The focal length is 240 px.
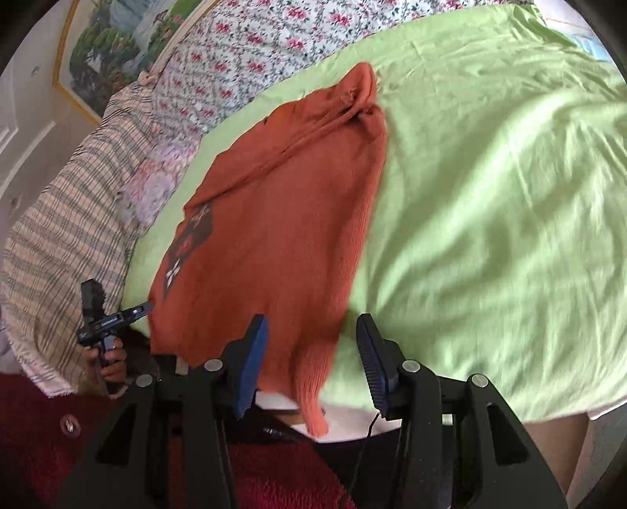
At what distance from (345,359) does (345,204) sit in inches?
4.45

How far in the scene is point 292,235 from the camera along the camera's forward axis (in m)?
0.20

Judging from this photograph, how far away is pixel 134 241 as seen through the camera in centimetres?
73.1

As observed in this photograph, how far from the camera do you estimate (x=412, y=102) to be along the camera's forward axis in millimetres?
216

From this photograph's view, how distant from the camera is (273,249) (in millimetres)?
214

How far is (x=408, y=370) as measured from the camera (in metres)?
0.07

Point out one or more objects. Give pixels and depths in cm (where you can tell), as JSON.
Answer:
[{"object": "plaid cloth", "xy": [63, 243]}, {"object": "dark red rug", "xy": [59, 431]}, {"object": "green sheet", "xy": [490, 196], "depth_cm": 10.5}]

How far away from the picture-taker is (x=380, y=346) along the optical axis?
8.9 cm

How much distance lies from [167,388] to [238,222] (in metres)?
0.26

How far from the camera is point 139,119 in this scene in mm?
676

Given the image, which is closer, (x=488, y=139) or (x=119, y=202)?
(x=488, y=139)

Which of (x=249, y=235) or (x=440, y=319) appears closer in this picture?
(x=440, y=319)

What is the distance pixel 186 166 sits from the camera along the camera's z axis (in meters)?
0.79

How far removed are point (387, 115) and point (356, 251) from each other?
0.612 ft

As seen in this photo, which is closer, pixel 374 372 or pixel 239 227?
pixel 374 372

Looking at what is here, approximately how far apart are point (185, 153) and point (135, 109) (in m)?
0.35

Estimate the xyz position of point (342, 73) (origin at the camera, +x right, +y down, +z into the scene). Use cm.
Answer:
(7.0, -40.7, 40.6)

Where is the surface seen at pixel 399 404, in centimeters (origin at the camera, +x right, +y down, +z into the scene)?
(3.0, 4.7, 6.5)
